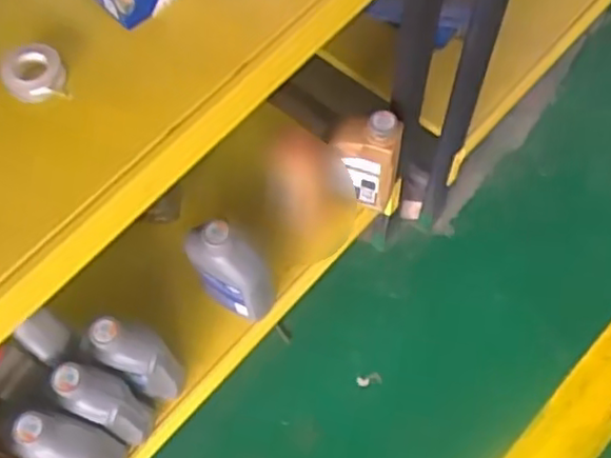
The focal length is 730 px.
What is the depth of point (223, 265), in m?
0.998
